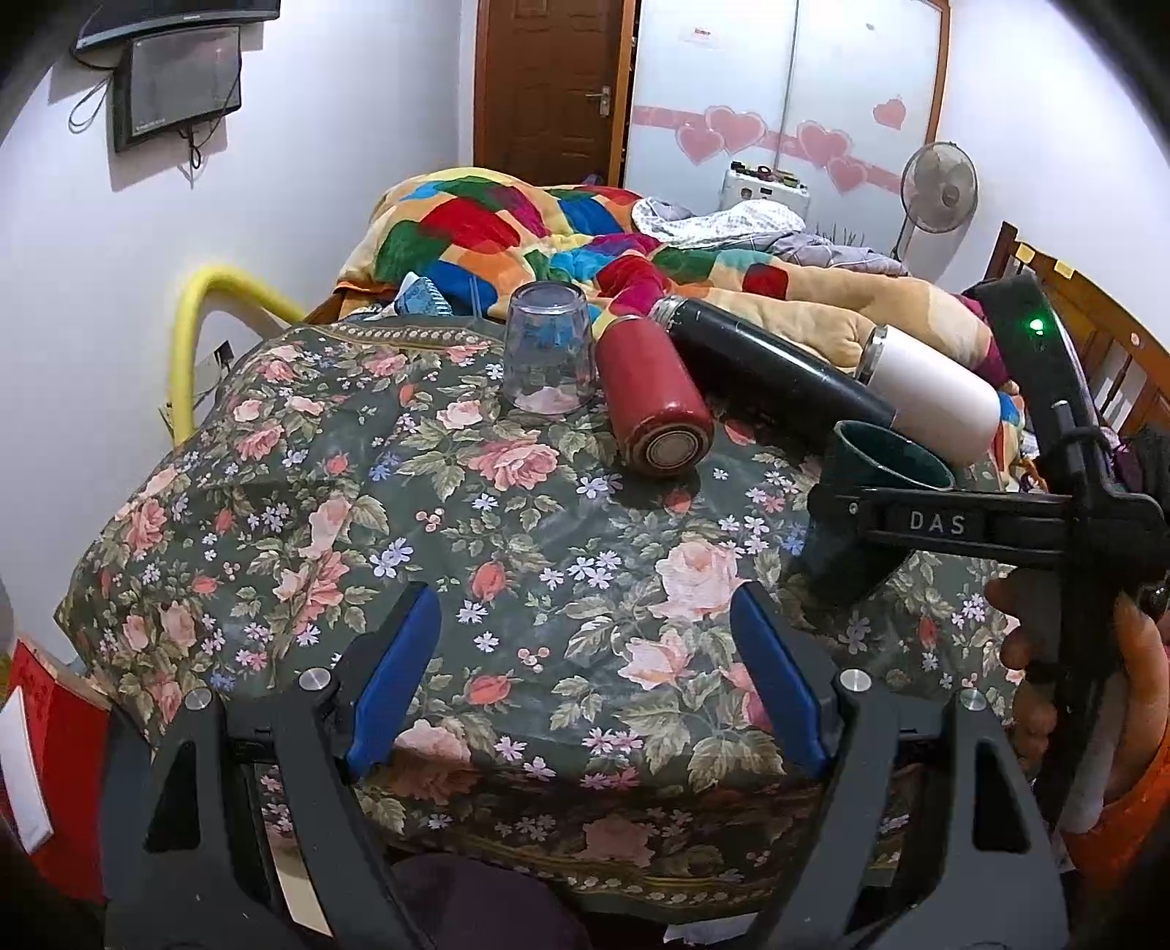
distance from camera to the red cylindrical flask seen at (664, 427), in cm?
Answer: I'd estimate 25.2 cm.
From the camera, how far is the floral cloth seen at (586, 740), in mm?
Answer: Its depth is about 181 mm.
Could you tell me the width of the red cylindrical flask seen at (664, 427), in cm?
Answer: Probably around 5.6 cm.
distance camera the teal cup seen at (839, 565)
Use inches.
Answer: It's roughly 7.9 in from the lens.
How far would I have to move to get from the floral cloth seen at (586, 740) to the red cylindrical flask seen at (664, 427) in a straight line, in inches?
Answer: I'd say 6.7 in.
